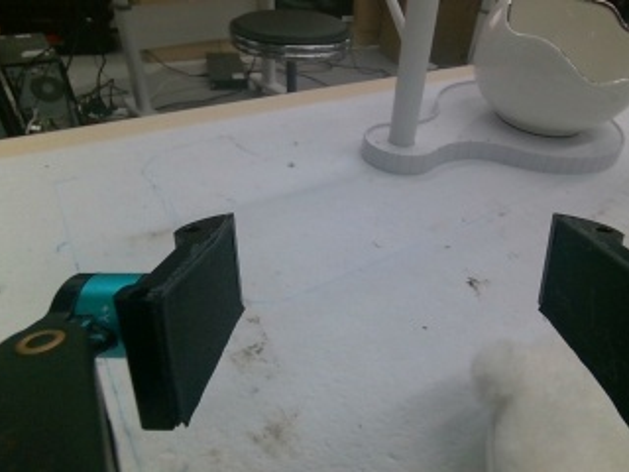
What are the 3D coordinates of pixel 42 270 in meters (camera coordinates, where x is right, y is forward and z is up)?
(-0.136, 0.226, -0.017)

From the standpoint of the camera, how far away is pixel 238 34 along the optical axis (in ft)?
3.473

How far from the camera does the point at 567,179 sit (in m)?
0.314

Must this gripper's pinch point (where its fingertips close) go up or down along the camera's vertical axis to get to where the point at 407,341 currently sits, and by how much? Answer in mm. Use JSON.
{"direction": "down", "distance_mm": 41}

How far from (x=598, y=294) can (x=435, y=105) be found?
33.8 cm

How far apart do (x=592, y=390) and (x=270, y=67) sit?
2051 millimetres

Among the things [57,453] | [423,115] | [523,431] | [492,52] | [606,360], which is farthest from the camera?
[423,115]

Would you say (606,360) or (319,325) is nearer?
(606,360)

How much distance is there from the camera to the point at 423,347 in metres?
0.192

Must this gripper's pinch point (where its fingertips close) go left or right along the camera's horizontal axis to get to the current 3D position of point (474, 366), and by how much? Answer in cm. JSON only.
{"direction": "right", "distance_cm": 5.1}

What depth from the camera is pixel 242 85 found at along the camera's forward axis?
7.092 ft

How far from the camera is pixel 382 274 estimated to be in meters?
0.229

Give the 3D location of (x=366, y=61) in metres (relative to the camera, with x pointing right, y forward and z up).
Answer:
(0.319, 2.563, 1.054)

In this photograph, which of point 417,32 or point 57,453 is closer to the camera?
point 57,453

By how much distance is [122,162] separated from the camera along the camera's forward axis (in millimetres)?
311

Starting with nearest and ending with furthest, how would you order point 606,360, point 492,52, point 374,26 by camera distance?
1. point 606,360
2. point 492,52
3. point 374,26

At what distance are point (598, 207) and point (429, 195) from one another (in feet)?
0.403

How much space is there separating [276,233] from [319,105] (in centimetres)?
19.5

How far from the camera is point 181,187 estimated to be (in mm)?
289

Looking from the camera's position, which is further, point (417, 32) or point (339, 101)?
point (339, 101)

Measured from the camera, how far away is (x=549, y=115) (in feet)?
1.030

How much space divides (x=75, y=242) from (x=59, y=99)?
145.4 centimetres

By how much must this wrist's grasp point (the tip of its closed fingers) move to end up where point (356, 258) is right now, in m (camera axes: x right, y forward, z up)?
(0.004, 0.127, -0.005)

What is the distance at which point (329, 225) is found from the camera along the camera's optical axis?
10.30 inches

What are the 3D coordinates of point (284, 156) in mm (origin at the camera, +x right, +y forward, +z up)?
(-22, 326, 60)

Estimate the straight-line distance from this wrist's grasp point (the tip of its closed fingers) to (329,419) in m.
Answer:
0.084

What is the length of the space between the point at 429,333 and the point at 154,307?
0.156 metres
